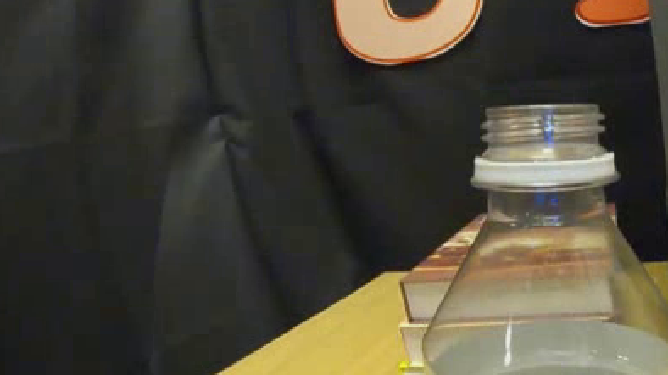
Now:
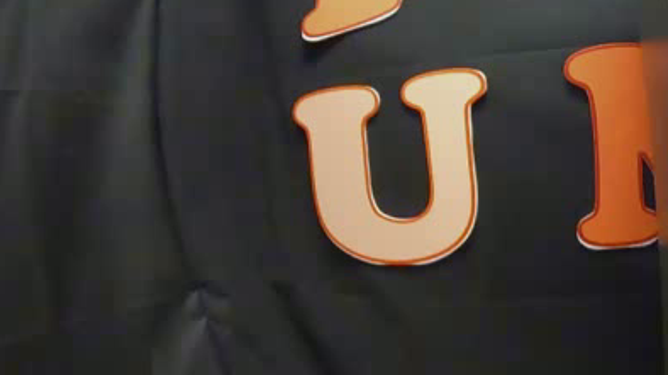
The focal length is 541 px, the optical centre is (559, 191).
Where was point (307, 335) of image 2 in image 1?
[322, 154]
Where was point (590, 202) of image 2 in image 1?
out of view
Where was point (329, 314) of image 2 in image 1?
[343, 128]
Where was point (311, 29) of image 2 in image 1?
out of view
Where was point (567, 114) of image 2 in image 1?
out of view
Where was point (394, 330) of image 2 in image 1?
[403, 134]
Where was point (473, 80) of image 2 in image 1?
out of view
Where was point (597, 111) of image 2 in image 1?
out of view
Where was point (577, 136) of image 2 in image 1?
out of view
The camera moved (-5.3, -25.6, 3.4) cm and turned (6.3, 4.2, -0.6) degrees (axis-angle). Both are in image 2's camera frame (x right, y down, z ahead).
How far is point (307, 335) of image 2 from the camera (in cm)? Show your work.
Match in image 1: (322, 154)
Lens distortion: too large to triangulate
Depth by eye ≈ 81.4 cm
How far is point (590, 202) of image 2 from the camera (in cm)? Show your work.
Match in image 1: out of view, so can't triangulate
Depth by eye ≈ 71.1 cm
